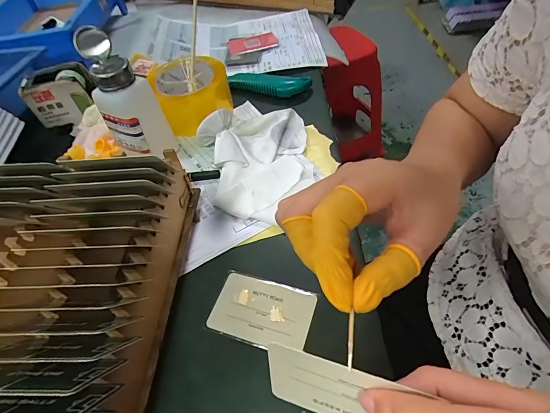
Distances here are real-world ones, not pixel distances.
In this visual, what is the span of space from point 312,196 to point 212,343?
165 millimetres

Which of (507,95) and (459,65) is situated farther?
(459,65)

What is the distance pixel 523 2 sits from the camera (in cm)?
23.9

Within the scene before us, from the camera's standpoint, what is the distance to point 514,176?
24.7 centimetres

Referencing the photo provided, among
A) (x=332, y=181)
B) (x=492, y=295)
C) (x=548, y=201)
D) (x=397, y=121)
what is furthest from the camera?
(x=397, y=121)

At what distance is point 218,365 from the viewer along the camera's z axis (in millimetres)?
269

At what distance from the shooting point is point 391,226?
197mm

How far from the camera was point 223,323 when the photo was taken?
11.33 inches

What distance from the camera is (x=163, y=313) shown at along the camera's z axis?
0.915 feet

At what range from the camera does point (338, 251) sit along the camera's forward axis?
16.7 cm

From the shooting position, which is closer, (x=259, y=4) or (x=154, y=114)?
(x=154, y=114)

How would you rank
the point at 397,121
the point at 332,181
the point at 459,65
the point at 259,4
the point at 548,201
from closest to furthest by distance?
the point at 332,181 < the point at 548,201 < the point at 259,4 < the point at 397,121 < the point at 459,65

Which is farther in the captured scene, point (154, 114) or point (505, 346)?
point (154, 114)

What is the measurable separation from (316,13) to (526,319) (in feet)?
2.005

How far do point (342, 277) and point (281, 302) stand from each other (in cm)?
14.0

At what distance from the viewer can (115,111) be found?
0.365m

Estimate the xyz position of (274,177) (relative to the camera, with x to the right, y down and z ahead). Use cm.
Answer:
(0.0, -3.3, 37.9)

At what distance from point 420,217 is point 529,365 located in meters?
0.215

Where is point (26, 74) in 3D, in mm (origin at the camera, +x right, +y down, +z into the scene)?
(-335, -177, 457)

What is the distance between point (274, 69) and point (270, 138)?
176 millimetres

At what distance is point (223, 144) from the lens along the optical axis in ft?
1.302

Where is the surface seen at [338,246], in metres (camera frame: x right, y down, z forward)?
(0.031, 0.020, 0.167)

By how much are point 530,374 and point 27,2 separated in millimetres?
998
